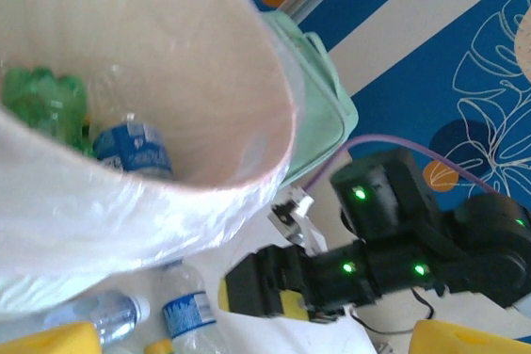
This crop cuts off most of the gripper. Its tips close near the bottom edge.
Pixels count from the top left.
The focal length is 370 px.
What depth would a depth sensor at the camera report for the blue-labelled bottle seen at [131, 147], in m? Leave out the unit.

0.307

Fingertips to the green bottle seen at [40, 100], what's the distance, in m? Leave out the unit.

0.283

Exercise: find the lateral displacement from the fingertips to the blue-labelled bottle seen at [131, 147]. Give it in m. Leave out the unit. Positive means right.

-0.100

